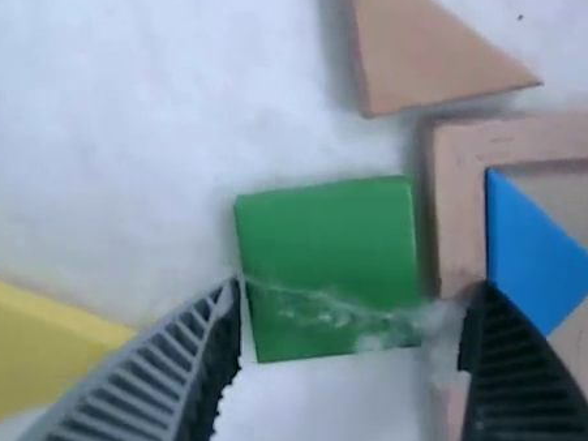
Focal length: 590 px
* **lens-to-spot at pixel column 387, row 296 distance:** 11.9 cm.
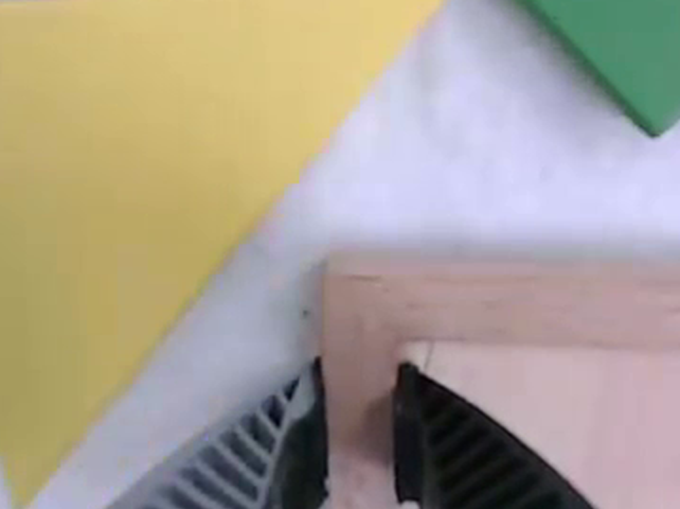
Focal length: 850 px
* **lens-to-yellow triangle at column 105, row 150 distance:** 10.3 cm.
